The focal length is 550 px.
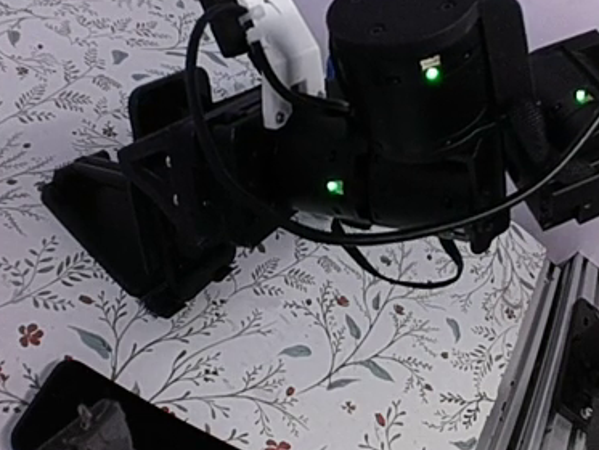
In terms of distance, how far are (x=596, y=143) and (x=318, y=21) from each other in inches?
24.76

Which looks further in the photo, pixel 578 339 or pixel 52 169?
pixel 578 339

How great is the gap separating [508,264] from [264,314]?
329 millimetres

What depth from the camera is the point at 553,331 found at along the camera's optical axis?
21.25 inches

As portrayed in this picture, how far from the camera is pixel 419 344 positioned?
45.0 centimetres

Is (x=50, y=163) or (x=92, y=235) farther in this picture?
(x=50, y=163)

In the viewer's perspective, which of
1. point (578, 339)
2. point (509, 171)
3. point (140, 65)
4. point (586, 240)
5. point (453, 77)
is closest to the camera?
point (453, 77)

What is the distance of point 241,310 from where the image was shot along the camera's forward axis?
399 mm

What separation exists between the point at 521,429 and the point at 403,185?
307 millimetres

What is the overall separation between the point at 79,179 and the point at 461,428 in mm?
349

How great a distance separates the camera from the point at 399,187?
0.779 ft

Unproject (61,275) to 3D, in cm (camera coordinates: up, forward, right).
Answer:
(-3.7, 35.0, -16.1)

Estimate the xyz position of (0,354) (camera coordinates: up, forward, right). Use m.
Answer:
(-0.081, 0.292, -0.179)

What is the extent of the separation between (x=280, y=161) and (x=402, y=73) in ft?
0.342

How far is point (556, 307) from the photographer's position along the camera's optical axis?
579mm

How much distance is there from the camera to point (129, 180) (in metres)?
0.317

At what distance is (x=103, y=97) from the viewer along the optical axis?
0.497m

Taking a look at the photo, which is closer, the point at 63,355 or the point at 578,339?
the point at 63,355

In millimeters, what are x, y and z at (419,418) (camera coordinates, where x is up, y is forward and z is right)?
(-149, 394, 88)

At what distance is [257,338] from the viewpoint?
38.9cm

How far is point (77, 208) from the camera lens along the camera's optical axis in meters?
0.387

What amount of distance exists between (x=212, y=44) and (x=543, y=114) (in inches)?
20.60

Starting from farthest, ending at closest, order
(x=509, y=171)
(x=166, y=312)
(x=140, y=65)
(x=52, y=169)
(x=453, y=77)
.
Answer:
(x=140, y=65)
(x=52, y=169)
(x=166, y=312)
(x=509, y=171)
(x=453, y=77)
